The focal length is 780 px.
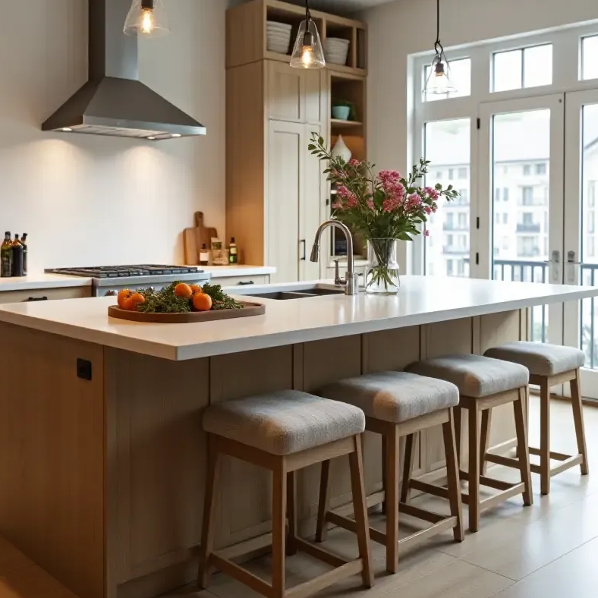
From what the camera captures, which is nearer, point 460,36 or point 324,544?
point 324,544

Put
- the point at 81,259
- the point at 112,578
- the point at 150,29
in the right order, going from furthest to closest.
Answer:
1. the point at 81,259
2. the point at 150,29
3. the point at 112,578

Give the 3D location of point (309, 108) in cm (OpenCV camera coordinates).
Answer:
(8, -147, 595)

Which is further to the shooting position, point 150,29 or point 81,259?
point 81,259

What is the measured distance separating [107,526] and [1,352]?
0.93m

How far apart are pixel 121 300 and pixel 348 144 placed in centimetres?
418

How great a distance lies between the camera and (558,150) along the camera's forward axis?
17.7ft

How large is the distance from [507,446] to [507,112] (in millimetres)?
2658

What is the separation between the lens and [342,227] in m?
3.50

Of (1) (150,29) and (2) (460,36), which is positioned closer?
(1) (150,29)

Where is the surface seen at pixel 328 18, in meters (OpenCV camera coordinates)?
(0.23, -2.18, 5.98)

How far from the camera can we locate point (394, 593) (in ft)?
8.62

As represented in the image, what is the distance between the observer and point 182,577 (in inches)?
105

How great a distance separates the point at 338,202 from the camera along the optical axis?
3594mm

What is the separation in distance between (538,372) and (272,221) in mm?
2660

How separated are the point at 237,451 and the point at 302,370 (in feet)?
2.01

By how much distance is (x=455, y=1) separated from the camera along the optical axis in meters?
5.80

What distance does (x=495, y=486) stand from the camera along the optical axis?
3459 millimetres

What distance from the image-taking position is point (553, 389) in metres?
5.66

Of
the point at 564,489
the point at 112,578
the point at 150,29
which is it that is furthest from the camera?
the point at 564,489

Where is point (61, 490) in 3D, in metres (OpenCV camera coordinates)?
(-0.81, 0.65, 2.65)

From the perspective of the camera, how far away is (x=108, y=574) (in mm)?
2438

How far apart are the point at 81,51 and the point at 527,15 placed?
3.07m
